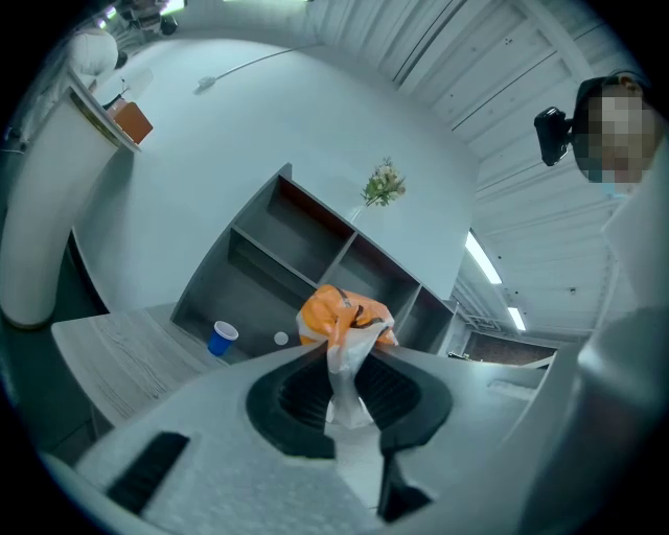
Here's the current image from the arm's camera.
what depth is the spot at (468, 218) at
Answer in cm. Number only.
89.0

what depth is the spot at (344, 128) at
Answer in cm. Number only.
67.7

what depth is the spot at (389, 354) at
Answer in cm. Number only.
8.0

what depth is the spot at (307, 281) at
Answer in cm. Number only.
43.2

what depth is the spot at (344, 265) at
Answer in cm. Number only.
60.4

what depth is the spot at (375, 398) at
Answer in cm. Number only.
7.6

